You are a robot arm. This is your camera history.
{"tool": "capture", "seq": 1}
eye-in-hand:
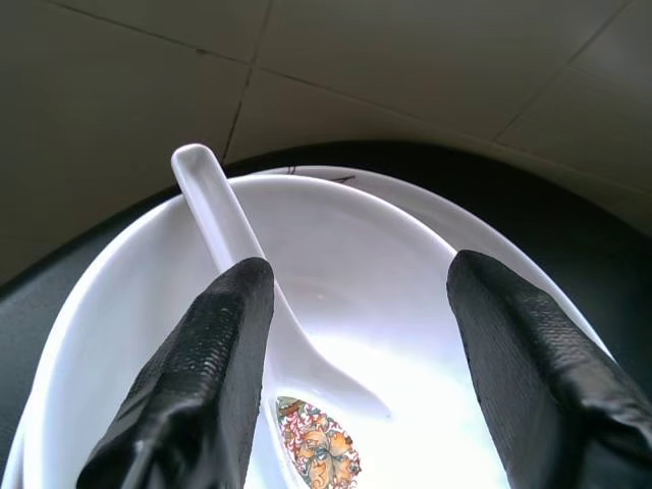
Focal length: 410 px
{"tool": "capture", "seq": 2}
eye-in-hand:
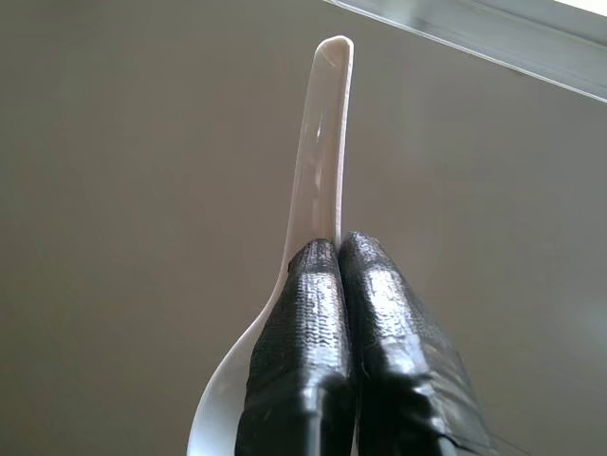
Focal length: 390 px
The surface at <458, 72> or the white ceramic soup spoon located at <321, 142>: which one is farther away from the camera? the surface at <458, 72>
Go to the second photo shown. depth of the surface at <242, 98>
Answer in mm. ~302 millimeters
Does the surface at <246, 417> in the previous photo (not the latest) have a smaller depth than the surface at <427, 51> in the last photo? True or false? true
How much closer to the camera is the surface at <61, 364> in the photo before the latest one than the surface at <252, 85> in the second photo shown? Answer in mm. 200 millimeters
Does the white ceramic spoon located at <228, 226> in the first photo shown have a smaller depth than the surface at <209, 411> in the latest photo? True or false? false
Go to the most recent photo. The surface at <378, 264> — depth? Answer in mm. ~76 millimeters
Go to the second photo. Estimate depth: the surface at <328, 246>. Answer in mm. ~89 millimeters
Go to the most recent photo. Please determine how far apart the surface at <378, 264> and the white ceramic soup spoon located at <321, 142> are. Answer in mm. ~51 millimeters
